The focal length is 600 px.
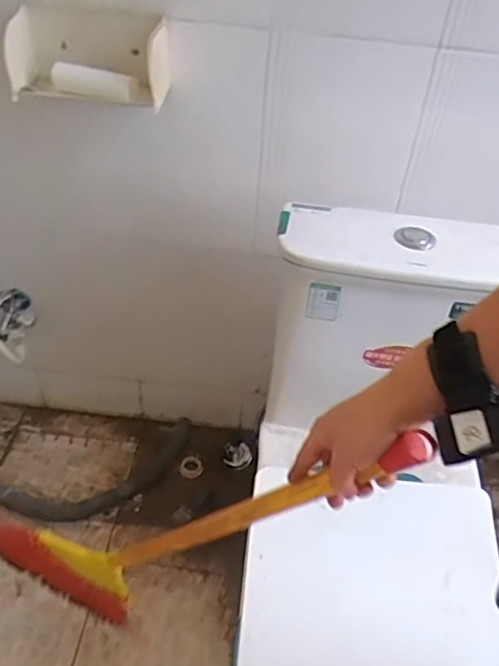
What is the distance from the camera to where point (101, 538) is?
131.9cm

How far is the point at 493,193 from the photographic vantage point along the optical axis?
120.7 centimetres

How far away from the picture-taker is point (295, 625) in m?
0.781

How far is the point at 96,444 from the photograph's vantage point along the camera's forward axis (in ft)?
4.936

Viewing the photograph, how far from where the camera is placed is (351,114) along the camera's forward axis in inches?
40.78

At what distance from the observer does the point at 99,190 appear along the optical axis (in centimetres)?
117.2

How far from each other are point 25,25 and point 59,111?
16.0 centimetres

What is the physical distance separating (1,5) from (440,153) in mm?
770

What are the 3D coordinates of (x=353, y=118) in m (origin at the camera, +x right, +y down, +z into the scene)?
(0.180, -0.371, 1.045)

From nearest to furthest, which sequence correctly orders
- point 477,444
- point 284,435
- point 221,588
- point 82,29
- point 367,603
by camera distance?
point 477,444
point 367,603
point 82,29
point 284,435
point 221,588

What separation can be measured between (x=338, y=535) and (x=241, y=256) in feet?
1.955

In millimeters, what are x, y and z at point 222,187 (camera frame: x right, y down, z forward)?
(-49, -270, 1131)

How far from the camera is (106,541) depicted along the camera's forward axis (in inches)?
51.83

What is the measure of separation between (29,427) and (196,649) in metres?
0.697

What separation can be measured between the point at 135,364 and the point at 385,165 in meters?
0.740

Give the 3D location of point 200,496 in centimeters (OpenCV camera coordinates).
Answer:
(-12.0, 39.8, 145.0)

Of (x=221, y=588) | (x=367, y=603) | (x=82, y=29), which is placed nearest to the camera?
(x=367, y=603)

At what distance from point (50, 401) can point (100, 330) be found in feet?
0.891

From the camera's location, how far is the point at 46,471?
1.429 meters

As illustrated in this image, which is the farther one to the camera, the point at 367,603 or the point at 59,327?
the point at 59,327

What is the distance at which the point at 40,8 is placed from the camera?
0.898 metres

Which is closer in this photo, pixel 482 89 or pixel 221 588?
pixel 482 89

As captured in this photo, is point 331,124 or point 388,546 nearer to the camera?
point 388,546
